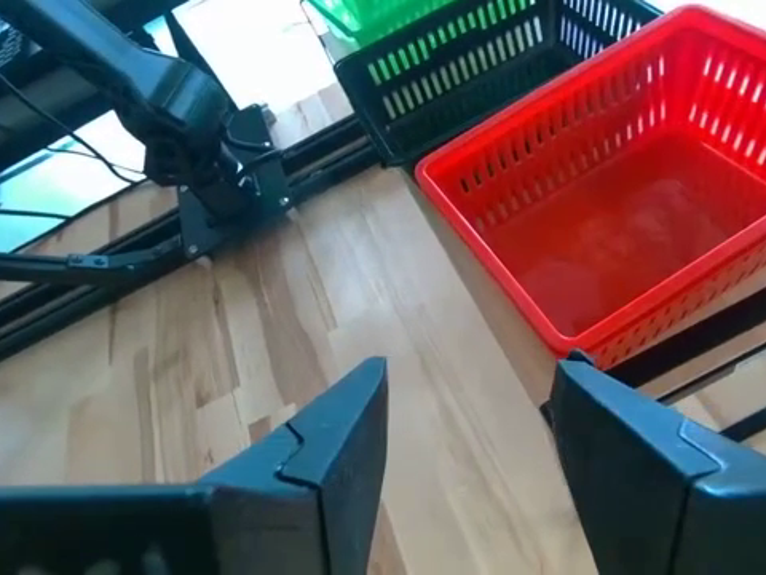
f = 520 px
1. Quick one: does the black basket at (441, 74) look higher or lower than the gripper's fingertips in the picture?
Higher
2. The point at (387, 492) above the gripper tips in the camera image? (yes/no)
No
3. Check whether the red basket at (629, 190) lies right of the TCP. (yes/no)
Yes
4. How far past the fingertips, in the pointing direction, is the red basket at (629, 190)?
Approx. 16.6 centimetres
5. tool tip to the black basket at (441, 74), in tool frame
Left 0.0 centimetres, then up 6.7 centimetres, then forward 27.1 centimetres
